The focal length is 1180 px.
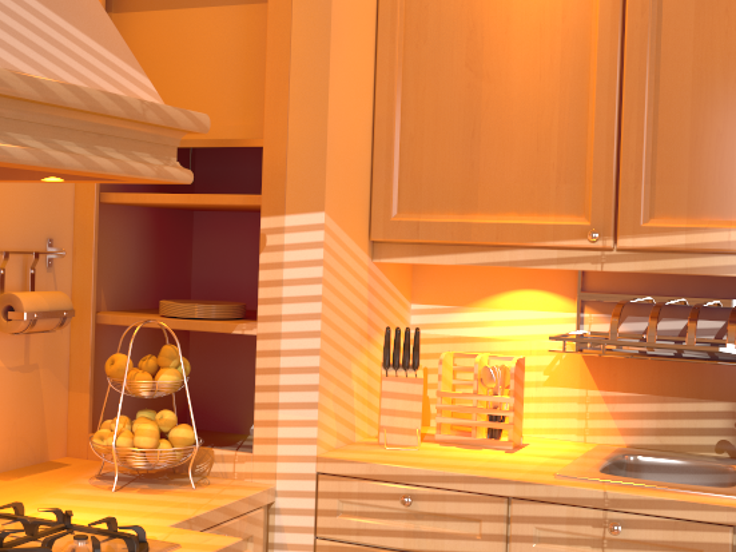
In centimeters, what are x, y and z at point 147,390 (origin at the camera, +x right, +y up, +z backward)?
(-50, -26, -266)

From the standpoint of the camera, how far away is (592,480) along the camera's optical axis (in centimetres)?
255

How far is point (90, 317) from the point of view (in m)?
2.95

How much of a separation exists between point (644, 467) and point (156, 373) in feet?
3.87

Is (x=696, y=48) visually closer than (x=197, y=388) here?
Yes

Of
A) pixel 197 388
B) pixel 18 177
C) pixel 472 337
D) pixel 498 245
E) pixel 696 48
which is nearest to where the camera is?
pixel 18 177

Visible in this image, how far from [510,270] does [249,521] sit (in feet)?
3.28

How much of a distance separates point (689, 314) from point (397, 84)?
2.88 ft

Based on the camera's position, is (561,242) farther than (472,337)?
No

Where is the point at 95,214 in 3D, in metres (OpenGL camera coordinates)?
(-0.69, 0.16, -2.95)

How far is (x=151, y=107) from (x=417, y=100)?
1.04 m

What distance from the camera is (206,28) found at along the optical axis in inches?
114

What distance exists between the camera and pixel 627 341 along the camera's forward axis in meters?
2.76

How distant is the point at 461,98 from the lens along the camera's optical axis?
9.42 ft

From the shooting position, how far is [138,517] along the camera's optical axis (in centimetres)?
237

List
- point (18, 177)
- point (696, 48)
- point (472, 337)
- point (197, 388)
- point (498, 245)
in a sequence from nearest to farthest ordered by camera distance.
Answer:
point (18, 177)
point (696, 48)
point (498, 245)
point (472, 337)
point (197, 388)

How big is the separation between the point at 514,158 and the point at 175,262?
112 cm

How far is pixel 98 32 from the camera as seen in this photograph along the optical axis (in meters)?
2.05

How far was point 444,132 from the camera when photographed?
2.89 meters

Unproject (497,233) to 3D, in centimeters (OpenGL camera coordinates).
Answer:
(30, 10, -283)

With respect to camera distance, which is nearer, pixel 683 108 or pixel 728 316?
pixel 683 108

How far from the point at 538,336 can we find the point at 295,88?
940 mm

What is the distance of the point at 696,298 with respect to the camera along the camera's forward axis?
2.98 m
